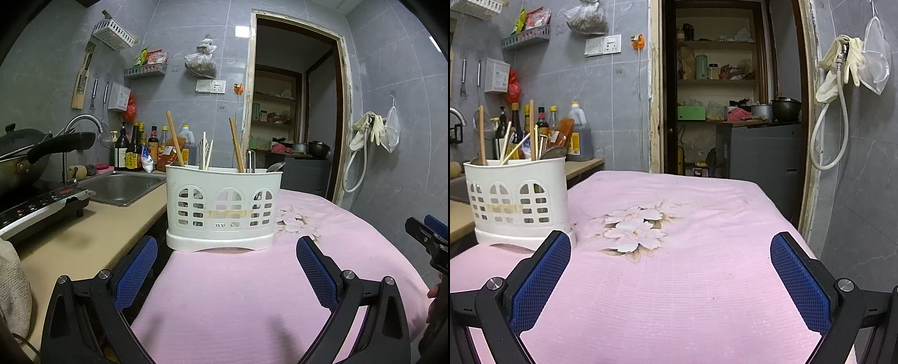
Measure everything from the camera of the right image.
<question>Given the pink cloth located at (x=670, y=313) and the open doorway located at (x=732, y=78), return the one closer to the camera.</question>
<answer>The pink cloth</answer>
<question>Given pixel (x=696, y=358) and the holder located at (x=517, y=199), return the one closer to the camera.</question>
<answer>Pixel (x=696, y=358)</answer>
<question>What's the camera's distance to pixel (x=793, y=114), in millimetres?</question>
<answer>About 1274 millimetres</answer>
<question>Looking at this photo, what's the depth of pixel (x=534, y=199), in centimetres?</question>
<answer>About 27.7 centimetres</answer>
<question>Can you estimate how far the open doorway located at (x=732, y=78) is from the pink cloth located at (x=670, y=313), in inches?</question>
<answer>About 86.5 inches</answer>
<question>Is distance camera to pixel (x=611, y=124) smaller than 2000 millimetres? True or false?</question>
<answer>True</answer>
